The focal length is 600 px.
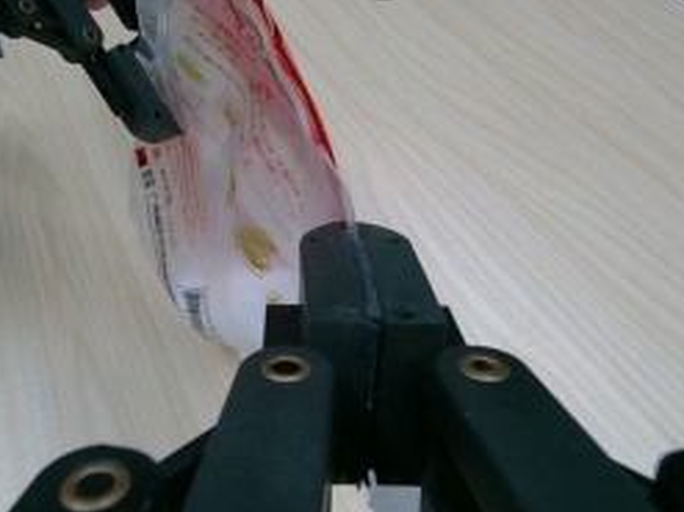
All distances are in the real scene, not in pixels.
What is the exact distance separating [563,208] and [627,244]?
0.129ft

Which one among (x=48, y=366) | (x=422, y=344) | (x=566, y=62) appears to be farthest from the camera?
(x=566, y=62)

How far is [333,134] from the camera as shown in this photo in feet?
1.310

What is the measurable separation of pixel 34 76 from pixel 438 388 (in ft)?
1.495

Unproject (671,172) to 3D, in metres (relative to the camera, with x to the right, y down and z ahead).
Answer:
(0.203, -0.052, 0.385)

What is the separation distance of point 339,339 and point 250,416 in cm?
2.0

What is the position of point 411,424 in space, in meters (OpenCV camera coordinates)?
(0.009, 0.023, 0.083)

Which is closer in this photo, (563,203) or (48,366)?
(48,366)

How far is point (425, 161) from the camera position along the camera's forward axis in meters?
0.385

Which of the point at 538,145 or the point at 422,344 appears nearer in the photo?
the point at 422,344

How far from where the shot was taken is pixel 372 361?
8.3 centimetres

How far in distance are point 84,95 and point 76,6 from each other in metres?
0.235

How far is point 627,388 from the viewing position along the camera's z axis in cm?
29.7

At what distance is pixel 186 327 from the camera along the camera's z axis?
0.307m

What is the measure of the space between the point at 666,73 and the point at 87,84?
0.422m

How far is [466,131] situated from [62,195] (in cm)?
26.3

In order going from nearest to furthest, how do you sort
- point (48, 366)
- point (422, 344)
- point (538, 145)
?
point (422, 344) → point (48, 366) → point (538, 145)

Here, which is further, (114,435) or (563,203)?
(563,203)

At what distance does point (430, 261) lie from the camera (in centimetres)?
33.8

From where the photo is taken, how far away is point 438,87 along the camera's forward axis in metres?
0.432

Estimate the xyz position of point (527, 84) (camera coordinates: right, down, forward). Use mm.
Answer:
(131, -123, 435)

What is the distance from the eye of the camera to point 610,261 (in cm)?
34.2

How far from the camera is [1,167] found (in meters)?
0.372
